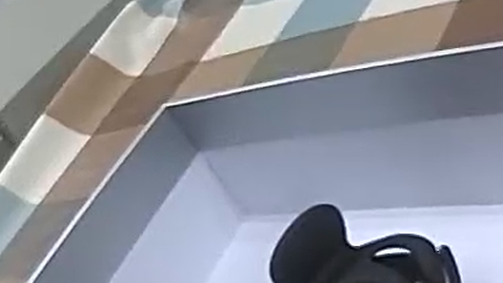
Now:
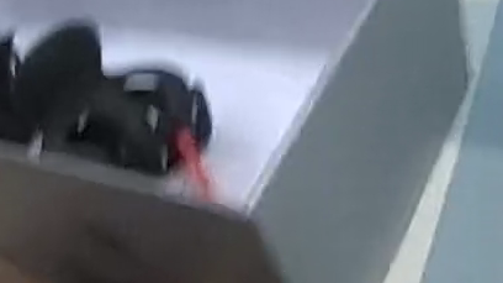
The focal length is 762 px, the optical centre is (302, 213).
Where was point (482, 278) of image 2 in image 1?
out of view
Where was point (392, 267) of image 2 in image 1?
out of view
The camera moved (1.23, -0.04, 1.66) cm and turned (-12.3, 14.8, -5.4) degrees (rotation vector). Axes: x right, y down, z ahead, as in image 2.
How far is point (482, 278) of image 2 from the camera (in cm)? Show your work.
Same point in image 1: out of view, so can't triangulate
Estimated depth ≈ 17.3 cm
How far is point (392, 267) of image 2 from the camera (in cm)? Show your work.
Same point in image 1: out of view, so can't triangulate
Estimated depth ≈ 18.1 cm
